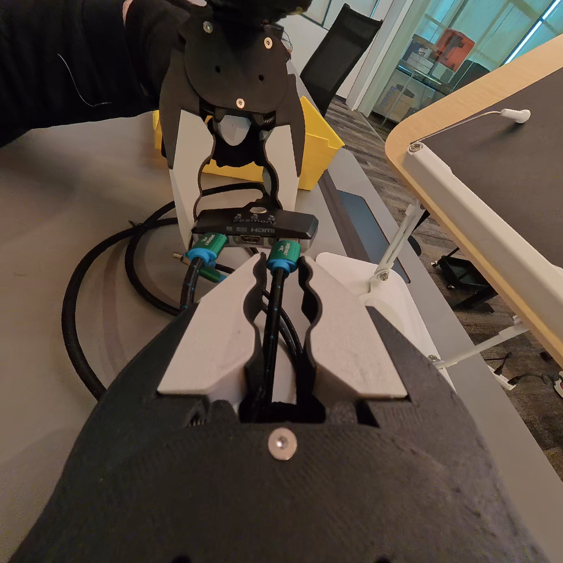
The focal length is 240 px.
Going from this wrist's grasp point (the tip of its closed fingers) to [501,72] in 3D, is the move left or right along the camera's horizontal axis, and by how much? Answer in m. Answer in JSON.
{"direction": "right", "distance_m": 0.229}

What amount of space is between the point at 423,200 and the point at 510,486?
1.008ft

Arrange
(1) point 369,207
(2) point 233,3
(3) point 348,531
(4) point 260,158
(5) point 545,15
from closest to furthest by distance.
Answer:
(3) point 348,531 < (2) point 233,3 < (4) point 260,158 < (1) point 369,207 < (5) point 545,15

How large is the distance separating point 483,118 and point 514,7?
6.456 meters

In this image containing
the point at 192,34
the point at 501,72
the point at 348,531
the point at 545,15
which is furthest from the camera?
the point at 545,15

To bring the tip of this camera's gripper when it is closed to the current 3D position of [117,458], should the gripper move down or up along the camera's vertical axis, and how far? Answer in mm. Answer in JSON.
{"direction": "down", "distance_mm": 53}

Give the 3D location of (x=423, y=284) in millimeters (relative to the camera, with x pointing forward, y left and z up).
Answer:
(423, -254, -5)

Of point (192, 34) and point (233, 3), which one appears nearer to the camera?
point (233, 3)

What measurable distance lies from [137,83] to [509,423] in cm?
55.7

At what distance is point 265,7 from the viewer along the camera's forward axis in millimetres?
110

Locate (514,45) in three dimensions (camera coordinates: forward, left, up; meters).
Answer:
(4.011, -3.956, 4.016)

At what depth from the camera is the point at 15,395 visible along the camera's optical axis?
159 millimetres

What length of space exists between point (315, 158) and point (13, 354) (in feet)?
1.479

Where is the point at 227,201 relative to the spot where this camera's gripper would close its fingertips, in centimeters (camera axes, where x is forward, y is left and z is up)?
(21.7, 8.6, 11.1)

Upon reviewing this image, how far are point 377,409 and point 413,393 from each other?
0.039ft

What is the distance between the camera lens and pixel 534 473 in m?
0.264

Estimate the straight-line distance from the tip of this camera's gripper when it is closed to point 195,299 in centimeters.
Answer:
13.7

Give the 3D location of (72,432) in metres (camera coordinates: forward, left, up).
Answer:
(0.158, 0.140, -0.101)

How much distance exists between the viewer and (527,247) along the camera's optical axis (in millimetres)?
149

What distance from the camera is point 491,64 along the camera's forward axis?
4.121 m

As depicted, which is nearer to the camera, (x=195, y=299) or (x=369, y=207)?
(x=195, y=299)

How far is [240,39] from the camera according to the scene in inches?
6.28

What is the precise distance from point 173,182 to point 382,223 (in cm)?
45.0

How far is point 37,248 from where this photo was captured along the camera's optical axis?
0.223 meters

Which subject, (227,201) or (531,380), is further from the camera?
(531,380)

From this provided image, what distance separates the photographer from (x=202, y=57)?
157 mm

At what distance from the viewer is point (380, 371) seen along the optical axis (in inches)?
2.72
